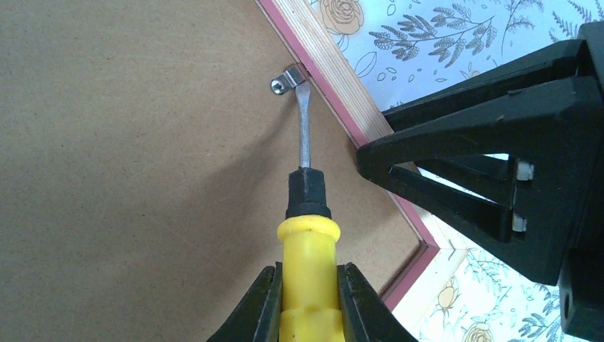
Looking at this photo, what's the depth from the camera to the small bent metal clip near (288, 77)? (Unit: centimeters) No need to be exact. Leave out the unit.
13
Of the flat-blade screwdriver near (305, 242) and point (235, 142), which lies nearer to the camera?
flat-blade screwdriver near (305, 242)
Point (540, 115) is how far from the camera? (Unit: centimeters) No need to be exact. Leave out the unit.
8
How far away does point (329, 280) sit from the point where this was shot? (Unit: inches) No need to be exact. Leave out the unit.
3
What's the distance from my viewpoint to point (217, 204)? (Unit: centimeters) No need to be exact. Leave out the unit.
12
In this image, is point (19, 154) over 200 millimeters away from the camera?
no
